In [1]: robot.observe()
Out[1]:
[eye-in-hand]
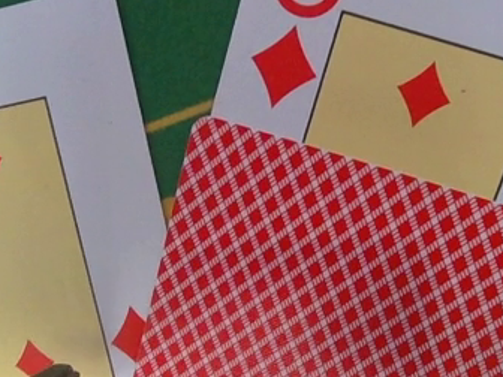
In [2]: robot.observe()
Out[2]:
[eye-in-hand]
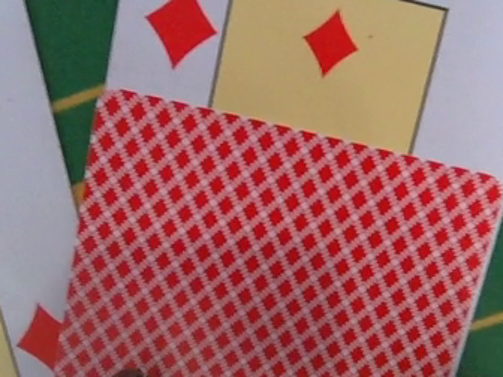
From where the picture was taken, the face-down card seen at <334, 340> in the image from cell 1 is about 0.096 metres away.
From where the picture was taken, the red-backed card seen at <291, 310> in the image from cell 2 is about 0.092 metres away.
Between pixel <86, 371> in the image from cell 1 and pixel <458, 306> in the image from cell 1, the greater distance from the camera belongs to pixel <86, 371> in the image from cell 1.
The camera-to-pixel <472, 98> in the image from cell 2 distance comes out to 0.085 metres.
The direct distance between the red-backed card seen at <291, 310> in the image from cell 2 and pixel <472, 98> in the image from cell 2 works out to 0.043 metres.
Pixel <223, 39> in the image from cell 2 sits 0.088 metres from the camera.
